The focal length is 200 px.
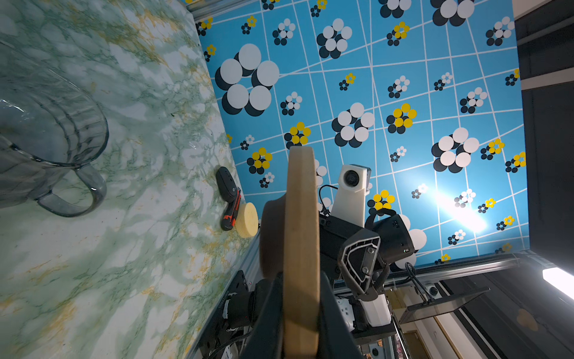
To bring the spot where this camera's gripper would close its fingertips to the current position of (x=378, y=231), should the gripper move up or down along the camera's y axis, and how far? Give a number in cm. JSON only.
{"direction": "down", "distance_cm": 4.6}

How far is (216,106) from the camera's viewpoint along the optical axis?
2.112ft

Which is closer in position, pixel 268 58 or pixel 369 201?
pixel 268 58

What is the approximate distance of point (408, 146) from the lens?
688 mm

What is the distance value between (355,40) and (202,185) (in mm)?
617

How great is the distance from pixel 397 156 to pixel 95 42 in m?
0.77

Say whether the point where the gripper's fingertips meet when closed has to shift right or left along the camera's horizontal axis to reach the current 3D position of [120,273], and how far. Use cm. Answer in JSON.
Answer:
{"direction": "left", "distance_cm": 24.1}

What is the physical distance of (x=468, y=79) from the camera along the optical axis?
640mm

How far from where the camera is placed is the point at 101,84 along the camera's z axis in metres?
0.30

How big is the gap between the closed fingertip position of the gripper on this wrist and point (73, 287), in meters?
0.29

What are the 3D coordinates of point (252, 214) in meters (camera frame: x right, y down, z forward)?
(-0.152, 0.145, 0.656)

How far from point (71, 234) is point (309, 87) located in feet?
2.08

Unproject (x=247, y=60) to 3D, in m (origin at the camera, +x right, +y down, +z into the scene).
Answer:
(-0.178, -0.338, 0.685)

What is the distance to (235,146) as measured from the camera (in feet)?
2.42

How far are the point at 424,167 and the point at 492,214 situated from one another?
28.8 centimetres

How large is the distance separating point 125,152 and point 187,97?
0.24 meters

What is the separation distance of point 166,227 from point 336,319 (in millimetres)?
389

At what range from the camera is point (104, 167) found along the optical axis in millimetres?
279

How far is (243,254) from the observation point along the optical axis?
0.62 meters

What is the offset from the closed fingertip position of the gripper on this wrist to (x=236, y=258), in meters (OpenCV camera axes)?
(-0.177, 0.193, 0.474)

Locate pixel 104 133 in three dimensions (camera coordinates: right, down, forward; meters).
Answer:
(-0.193, -0.030, 0.199)

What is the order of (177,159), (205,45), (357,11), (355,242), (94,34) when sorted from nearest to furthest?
1. (355,242)
2. (94,34)
3. (177,159)
4. (357,11)
5. (205,45)

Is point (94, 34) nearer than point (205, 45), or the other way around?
point (94, 34)

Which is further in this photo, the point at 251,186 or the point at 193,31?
the point at 251,186

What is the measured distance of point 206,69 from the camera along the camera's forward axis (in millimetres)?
629

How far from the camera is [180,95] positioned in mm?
478

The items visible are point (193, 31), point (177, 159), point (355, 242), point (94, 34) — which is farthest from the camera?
point (193, 31)
